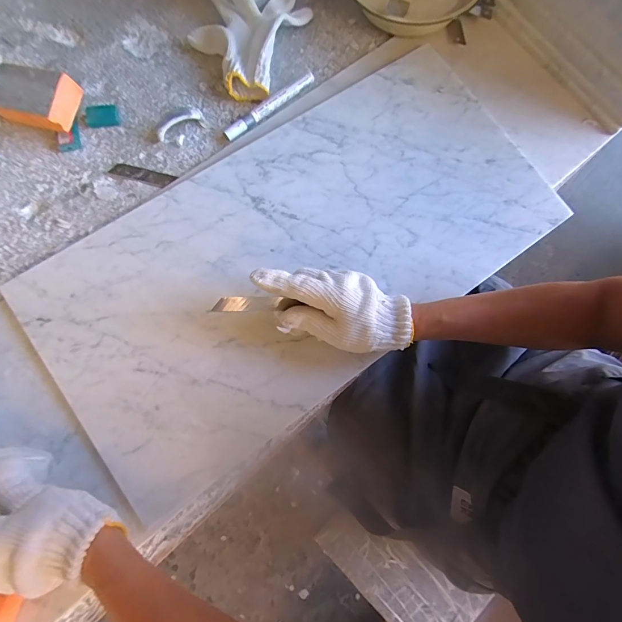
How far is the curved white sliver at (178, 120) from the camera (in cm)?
44.5
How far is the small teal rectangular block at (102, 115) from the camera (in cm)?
45.0
